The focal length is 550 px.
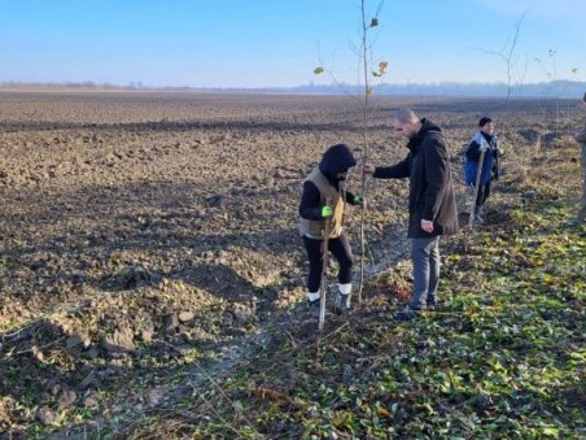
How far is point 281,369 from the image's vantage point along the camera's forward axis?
4.61m

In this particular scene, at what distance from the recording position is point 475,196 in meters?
8.23

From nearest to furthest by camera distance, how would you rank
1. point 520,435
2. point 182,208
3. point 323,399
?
1. point 520,435
2. point 323,399
3. point 182,208

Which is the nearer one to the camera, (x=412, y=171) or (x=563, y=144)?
(x=412, y=171)

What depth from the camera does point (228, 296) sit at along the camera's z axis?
6392 mm

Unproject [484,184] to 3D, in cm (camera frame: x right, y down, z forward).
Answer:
(301, -55, 857)

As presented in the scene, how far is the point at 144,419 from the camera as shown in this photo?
4100 millimetres

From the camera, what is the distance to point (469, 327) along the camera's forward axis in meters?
4.96

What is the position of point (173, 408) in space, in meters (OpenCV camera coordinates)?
(-0.95, 1.49, 4.31)

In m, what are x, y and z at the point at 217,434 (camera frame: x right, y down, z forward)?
(-0.53, 1.48, 3.78)

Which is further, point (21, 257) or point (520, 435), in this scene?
point (21, 257)

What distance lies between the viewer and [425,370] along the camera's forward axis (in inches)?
169

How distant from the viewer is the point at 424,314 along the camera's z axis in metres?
5.24

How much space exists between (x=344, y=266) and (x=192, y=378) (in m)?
1.83

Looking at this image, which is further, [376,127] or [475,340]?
[376,127]

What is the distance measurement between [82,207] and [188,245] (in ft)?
9.57

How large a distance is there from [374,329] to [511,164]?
1136 cm

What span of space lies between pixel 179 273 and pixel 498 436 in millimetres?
4215

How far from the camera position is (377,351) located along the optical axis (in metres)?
4.69

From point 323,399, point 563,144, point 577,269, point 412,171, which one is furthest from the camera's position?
point 563,144

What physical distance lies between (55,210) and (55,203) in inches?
22.3

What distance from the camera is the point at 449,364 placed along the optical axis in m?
4.38

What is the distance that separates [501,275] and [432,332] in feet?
5.96
